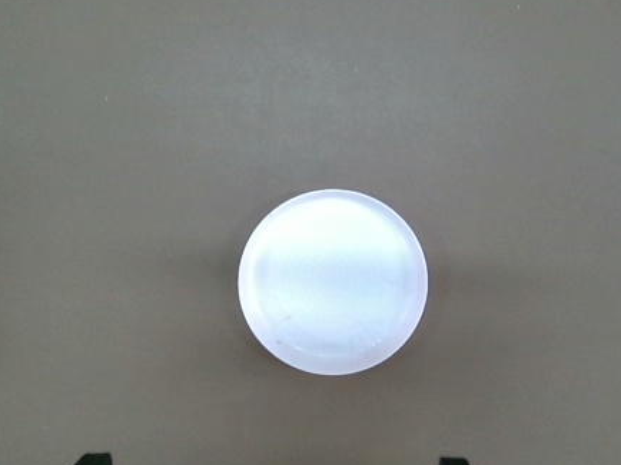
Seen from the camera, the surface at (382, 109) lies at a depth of 53 centimetres.
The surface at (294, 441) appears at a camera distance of 57 centimetres.
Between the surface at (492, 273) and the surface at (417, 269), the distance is 8 centimetres.
